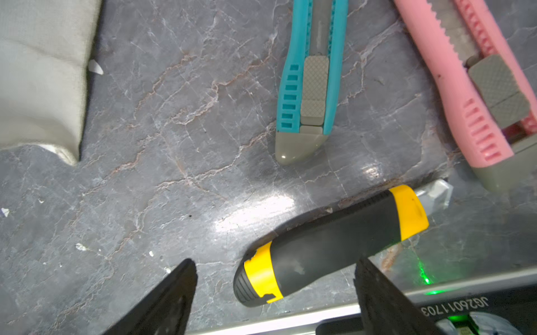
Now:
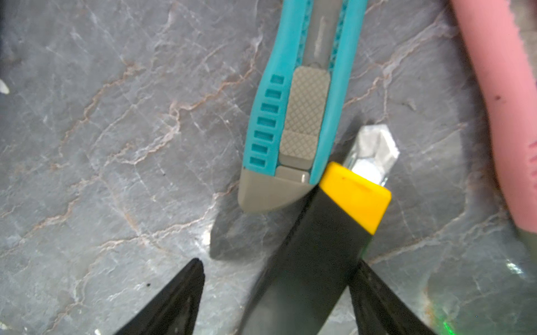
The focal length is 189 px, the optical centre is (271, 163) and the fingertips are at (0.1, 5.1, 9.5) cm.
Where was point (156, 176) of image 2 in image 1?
[200, 133]
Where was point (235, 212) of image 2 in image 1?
[255, 160]
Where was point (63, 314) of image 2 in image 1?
[127, 238]
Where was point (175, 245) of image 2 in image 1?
[211, 185]
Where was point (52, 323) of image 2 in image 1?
[119, 245]
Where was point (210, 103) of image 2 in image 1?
[240, 80]
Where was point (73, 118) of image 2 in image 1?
[145, 91]
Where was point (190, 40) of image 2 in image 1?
[227, 36]
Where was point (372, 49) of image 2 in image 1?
[353, 41]
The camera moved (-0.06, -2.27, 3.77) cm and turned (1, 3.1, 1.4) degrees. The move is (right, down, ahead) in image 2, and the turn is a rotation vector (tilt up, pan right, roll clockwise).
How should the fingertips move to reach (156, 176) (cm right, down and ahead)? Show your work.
Same point in image 1: (200, 133)
Lens distortion: small, but non-square pixels can throw off triangulation
Depth: about 9.7 cm
Right of the camera = (x - centre x) * depth / focal length = (156 - 271) * 9.7 / 189 = -5.9 cm
Down from the camera = (y - centre y) * depth / focal length = (176 - 163) * 9.7 / 189 = 0.7 cm
Offset = (right, down, depth) - fingertips = (-5.9, 0.7, 9.7) - (0.1, 5.1, 9.5) = (-6.0, -4.4, 0.2) cm
Between the fingers? no
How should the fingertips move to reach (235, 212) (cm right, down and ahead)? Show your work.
Same point in image 1: (255, 160)
Lens distortion: small
With the camera's turn undone = (255, 160) rotated by (-1, -3.1, -1.4) degrees = (245, 164)
Shift in y = 164 - 212 = -48 px
Pixels from centre = 164 - 163 = 1 px
Depth = (focal length * move down - pixels from centre * move ahead) / shift = (189 * (-2.27) - 1 * 3.77) / (-48) = (-429.03 - 3.77) / (-48) = -432.8 / (-48) = 9.0 cm
Right of the camera = (x - centre x) * depth / focal length = (235 - 271) * 9.0 / 189 = -1.7 cm
Down from the camera = (y - centre y) * depth / focal length = (212 - 163) * 9.0 / 189 = 2.3 cm
Offset = (right, down, depth) - fingertips = (-1.7, 2.3, 9.0) - (0.1, 5.1, 9.5) = (-1.8, -2.8, -0.5) cm
Between the fingers? no
